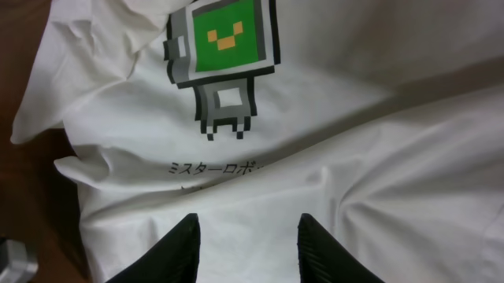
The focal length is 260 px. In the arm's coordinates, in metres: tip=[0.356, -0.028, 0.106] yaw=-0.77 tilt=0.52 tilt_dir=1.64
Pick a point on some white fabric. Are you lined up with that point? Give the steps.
White fabric: at (396, 181)
Where the gripper would land: (308, 173)
Error right in the picture ~ 0.062 m
Error up in the picture ~ -0.002 m
Picture right, in the arm's axes = (cos(yaw), sin(yaw)) = (cos(-0.77), sin(-0.77)) = (0.718, -0.696)
Picture up, in the arm's axes = (-sin(yaw), cos(yaw)) = (0.696, 0.718)
Move = error right * picture right + error up * picture up = 0.062 * (0.718, -0.696) + (-0.002) * (0.696, 0.718) = (0.043, -0.045) m
Goal = tip + move = (0.356, -0.028) + (0.043, -0.045) = (0.399, -0.073) m
Length of the move = sqrt(0.043**2 + (-0.045)**2) = 0.062 m
Lined up (within 0.02 m)? 0.062 >= 0.02, so no
